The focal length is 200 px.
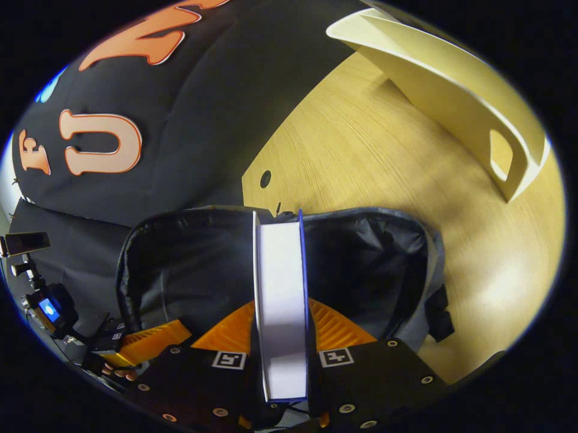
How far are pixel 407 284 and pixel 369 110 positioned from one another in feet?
1.05

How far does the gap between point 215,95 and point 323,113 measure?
0.27 metres

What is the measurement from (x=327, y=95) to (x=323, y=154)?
0.20m

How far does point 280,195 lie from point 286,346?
0.39 metres

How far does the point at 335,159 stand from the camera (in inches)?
13.34

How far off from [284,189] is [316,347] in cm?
40.9

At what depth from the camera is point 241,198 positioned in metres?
0.83

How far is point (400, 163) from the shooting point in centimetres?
23.3

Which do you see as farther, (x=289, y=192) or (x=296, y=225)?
(x=289, y=192)

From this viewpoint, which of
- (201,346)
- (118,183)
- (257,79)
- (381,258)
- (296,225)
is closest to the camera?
(201,346)

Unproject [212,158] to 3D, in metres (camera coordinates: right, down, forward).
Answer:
(-0.242, -0.213, 0.565)

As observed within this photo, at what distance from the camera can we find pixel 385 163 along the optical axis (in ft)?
0.83

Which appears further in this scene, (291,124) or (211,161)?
(211,161)

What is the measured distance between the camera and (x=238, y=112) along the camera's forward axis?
0.44 meters

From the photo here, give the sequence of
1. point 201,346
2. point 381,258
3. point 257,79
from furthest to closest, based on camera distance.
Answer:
1. point 257,79
2. point 381,258
3. point 201,346

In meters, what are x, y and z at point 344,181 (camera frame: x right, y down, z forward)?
(0.094, -0.068, 0.316)

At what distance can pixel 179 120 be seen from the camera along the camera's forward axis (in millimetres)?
390

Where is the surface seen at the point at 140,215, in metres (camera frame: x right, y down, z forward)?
(-0.646, -0.010, 0.672)

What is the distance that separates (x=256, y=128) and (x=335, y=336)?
0.58 metres

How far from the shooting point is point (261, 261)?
4.94 inches

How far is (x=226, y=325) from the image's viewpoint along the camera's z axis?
0.316 feet

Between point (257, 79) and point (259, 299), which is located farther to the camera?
point (257, 79)

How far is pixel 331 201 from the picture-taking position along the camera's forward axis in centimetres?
33.2
